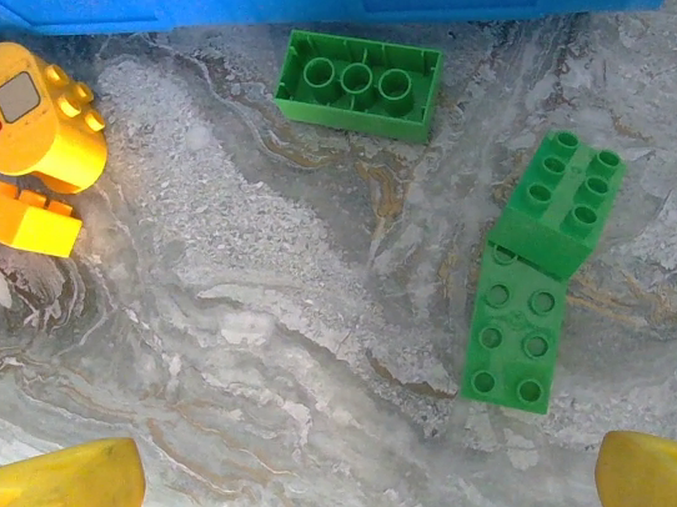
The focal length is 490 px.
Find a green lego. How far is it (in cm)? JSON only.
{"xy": [365, 86], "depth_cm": 19.4}
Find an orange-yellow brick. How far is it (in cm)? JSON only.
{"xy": [9, 217], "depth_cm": 20.4}
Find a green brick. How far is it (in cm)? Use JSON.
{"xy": [556, 212], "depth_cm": 16.4}
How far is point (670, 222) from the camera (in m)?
0.191
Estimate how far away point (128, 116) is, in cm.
23.6
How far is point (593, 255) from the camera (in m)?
0.194
